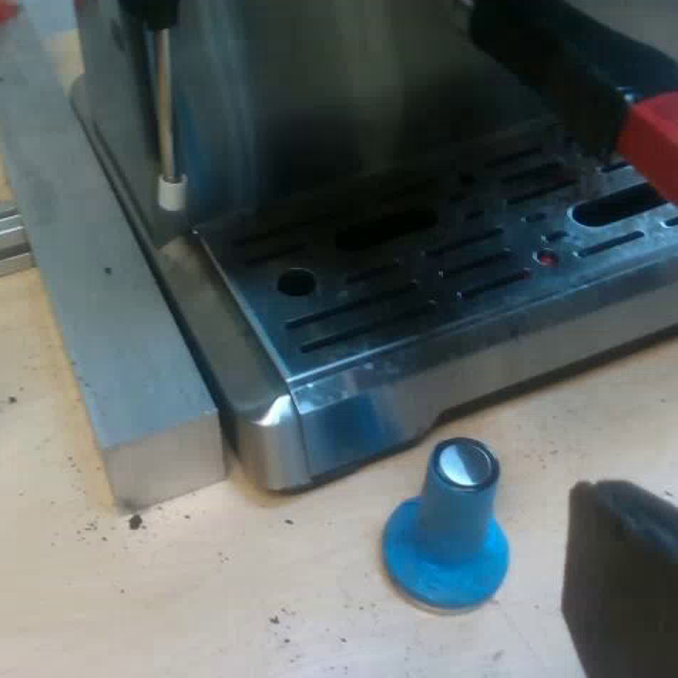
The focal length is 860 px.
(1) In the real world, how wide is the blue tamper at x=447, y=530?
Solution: I'd estimate 0.045 m.
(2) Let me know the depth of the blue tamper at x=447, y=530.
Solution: Somewhere near 0.324 m.
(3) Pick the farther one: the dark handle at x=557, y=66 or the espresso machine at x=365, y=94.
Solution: The espresso machine is the more distant one.
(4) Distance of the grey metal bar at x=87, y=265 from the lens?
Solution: Depth: 0.425 m.
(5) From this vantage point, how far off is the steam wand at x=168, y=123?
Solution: Approximately 0.380 m.
